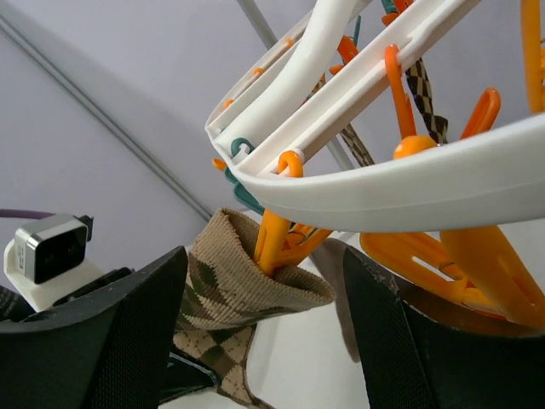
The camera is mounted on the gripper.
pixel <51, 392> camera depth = 6.0 centimeters.
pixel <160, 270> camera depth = 11.4 centimeters.
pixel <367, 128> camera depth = 73.3 centimeters.
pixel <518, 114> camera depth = 61.1 centimeters.
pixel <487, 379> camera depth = 5.6 centimeters.
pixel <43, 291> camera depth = 23.6 centimeters.
